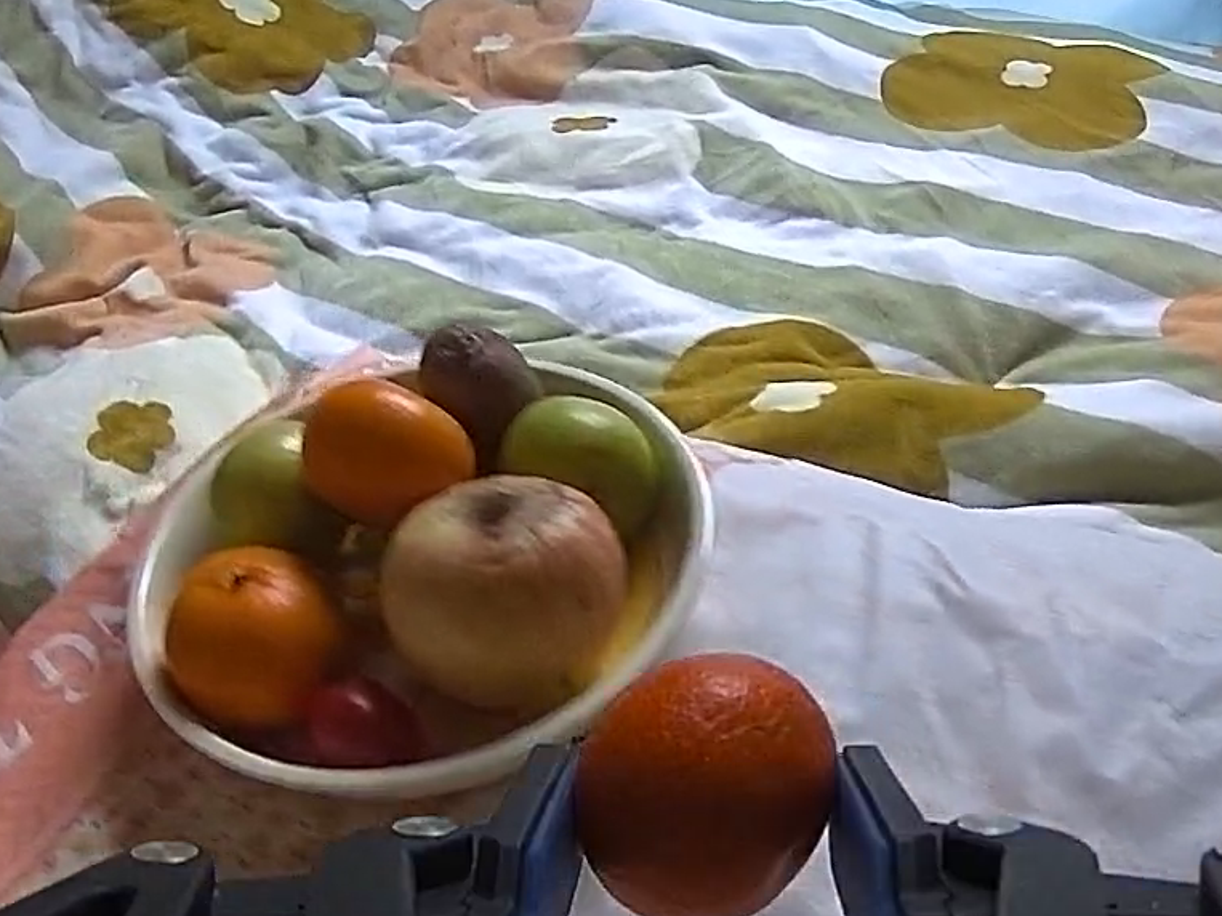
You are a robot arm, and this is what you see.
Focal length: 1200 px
Counting pixel columns from the left edge, does the tangerine at (249, 630) come after the middle column? no
If the arm is centered on the orange at (702, 782) and needs to be centered on the tangerine at (249, 630), does it move right or left in the camera view? left
If a label said the tangerine at (249, 630) is shorter than the orange at (702, 782), would the label be inaccurate? yes
Would the gripper need to open less wide for the tangerine at (249, 630) than for the orange at (702, 782)? no
To make the kiwi as far from the camera as the orange at (702, 782), which way would the kiwi need to move, toward the camera or away from the camera? toward the camera
